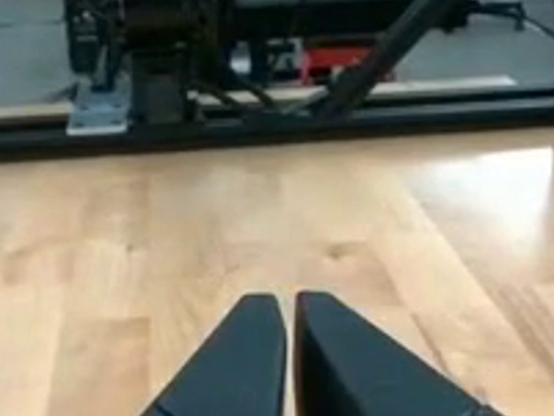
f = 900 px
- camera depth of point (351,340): 0.09 m
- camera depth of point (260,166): 0.70 m
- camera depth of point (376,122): 0.76 m
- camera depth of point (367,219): 0.61 m
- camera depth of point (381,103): 0.80 m
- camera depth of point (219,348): 0.09 m
